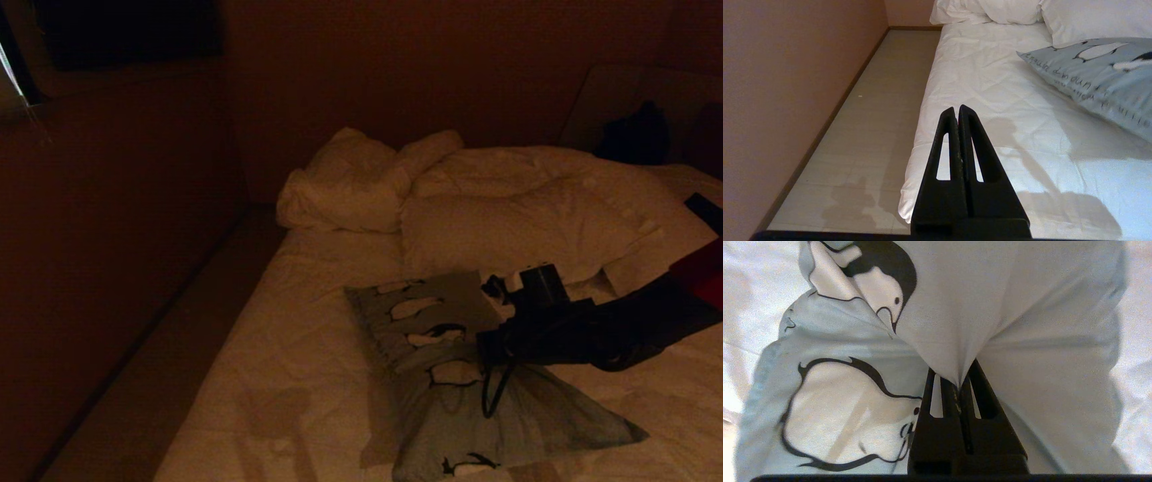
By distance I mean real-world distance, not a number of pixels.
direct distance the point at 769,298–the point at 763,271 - 0.04 m.
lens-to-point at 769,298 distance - 0.34 m.
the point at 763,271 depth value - 0.34 m.
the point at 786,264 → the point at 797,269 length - 0.02 m.
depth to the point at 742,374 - 0.36 m.
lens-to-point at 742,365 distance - 0.35 m.
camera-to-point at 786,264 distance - 0.34 m.
